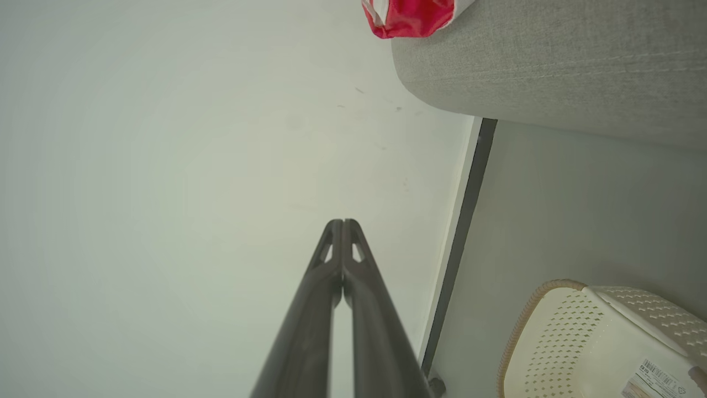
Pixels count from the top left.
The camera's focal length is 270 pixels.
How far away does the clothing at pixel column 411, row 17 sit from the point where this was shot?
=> 22.1 cm
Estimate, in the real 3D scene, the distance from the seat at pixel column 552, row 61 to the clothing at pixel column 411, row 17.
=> 12.2 cm
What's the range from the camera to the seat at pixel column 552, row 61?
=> 16.0 cm
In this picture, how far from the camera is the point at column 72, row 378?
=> 78.3 cm
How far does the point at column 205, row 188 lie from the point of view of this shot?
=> 60.6 cm
